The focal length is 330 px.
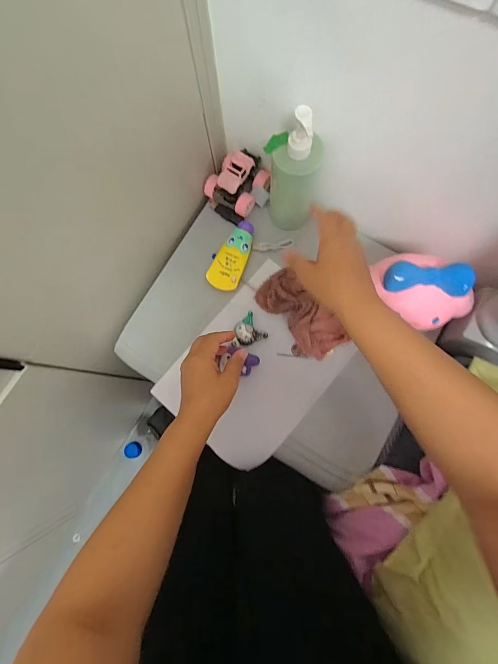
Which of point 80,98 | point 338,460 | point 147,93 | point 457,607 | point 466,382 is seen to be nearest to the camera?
point 466,382

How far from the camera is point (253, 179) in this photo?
0.552m

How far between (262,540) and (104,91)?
0.666 m

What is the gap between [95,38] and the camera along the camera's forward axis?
15.47 inches

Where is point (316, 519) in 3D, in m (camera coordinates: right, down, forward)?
(0.105, 0.293, 0.511)

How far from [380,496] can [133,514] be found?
1.067 ft

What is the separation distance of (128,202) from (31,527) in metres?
0.725

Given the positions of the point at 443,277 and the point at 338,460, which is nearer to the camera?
the point at 443,277

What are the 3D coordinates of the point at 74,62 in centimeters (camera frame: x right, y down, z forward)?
(-20.5, -31.8, 38.7)

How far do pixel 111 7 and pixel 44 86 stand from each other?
13.0 cm

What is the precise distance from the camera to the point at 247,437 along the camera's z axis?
0.541 m

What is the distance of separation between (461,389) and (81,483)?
898mm

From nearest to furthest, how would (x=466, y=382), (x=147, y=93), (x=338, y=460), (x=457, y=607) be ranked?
(x=466, y=382)
(x=457, y=607)
(x=147, y=93)
(x=338, y=460)

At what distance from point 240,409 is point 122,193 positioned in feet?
1.218

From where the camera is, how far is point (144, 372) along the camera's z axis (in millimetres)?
550

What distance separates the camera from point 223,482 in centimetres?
52.4

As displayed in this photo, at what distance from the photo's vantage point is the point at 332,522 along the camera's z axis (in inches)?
19.16

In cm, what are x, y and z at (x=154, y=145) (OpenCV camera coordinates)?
(-13.8, -27.3, 47.9)

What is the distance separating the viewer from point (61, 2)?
0.366 meters

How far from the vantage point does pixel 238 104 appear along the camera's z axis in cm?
50.4

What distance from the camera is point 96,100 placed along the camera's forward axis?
41.3 centimetres

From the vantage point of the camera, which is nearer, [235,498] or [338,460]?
[235,498]
